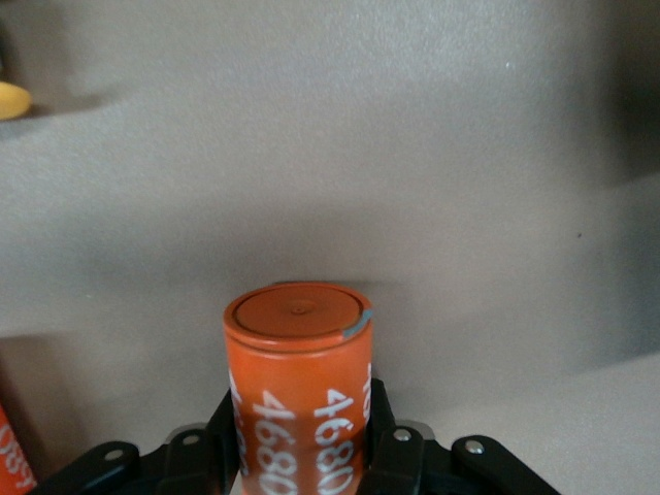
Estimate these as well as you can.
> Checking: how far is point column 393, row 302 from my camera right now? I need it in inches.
5.7 inches
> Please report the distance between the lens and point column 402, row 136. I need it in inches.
5.1 inches
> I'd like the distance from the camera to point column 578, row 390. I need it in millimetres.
158 millimetres
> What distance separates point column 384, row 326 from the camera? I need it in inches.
5.8 inches
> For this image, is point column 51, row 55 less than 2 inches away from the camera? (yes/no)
no
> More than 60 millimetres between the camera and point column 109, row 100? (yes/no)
yes
